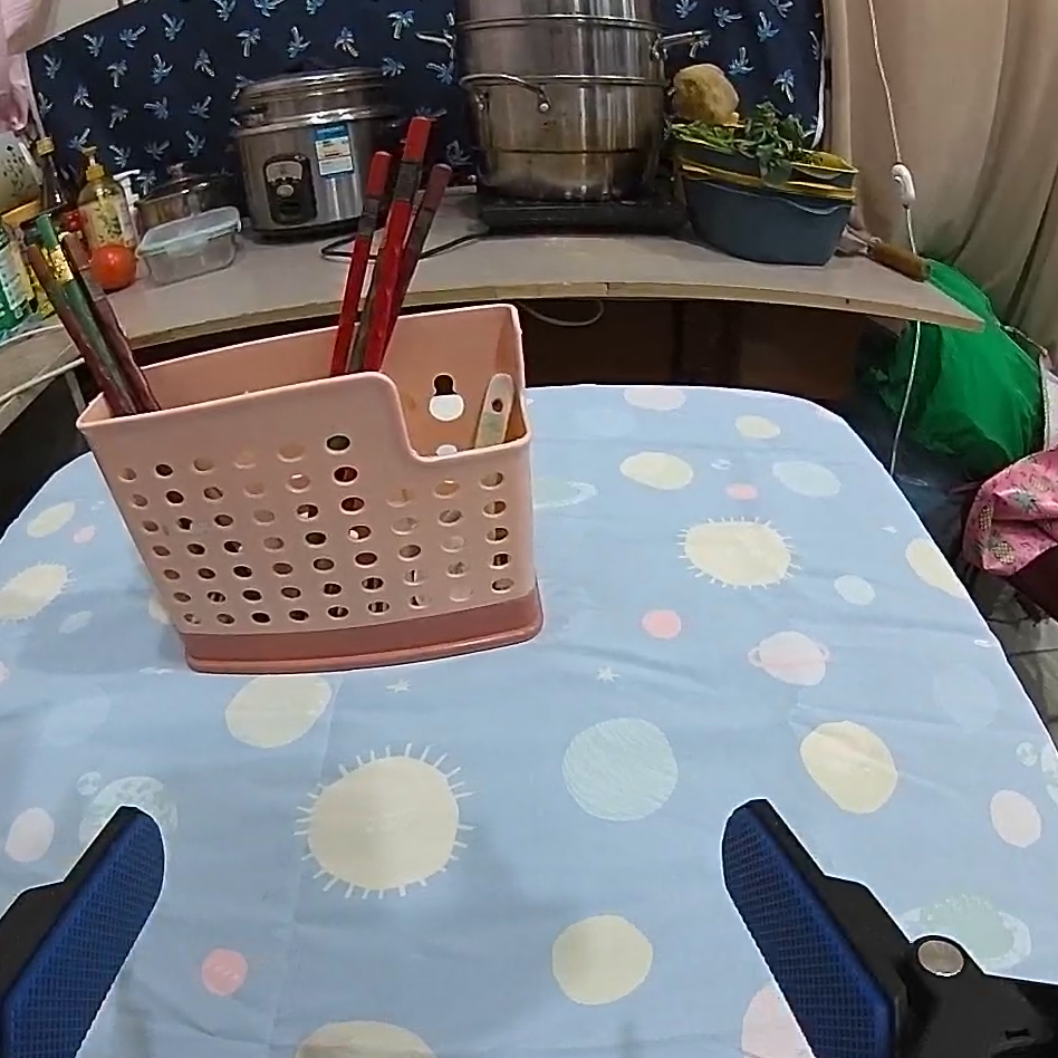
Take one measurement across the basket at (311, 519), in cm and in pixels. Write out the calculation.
Real size ~ 15.9 cm
Edge pixels: (293, 334), (343, 668)
Size in pixels = sqrt((343 - 293)**2 + (668 - 334)**2) = 338 px
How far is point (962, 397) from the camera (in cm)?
72.7
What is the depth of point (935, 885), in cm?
20.9
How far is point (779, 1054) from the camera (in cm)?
18.0
